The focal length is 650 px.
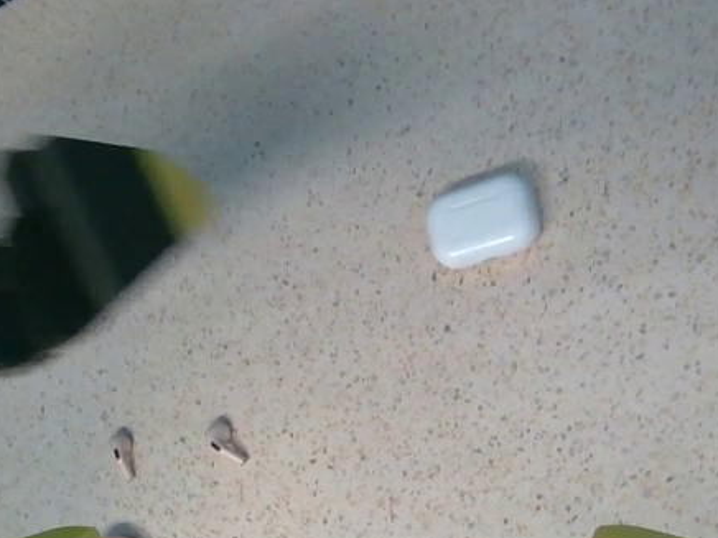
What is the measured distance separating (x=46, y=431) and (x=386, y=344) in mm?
275

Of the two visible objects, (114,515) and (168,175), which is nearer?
(168,175)

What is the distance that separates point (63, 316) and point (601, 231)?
265 millimetres

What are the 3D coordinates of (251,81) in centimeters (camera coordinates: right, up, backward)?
(-7.8, 13.4, -47.0)

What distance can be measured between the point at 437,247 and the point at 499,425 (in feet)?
0.331

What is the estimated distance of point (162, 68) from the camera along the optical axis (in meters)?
0.512

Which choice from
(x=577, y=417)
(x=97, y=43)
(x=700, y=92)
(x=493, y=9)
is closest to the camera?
(x=577, y=417)

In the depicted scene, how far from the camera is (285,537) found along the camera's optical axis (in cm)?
36.5

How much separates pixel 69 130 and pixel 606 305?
444mm

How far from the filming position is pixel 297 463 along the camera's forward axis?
0.375 m

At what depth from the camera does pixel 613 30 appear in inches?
14.57

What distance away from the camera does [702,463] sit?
0.965 feet

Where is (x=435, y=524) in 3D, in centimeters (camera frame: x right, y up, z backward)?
(4.1, -13.6, -33.4)

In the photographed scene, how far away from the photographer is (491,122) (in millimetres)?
385

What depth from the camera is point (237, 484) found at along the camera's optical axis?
1.269 feet

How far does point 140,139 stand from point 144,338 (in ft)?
0.523

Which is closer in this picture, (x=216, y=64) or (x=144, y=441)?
(x=144, y=441)

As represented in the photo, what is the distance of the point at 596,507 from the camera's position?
0.306 m

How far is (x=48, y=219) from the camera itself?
201 millimetres

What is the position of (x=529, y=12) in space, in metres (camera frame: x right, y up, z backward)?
(0.100, 0.151, -0.395)

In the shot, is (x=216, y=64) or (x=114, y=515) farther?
(x=216, y=64)

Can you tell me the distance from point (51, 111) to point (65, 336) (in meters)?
0.430

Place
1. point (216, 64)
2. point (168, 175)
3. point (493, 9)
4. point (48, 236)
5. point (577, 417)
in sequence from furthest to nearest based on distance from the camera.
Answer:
point (216, 64) > point (493, 9) > point (577, 417) > point (168, 175) > point (48, 236)
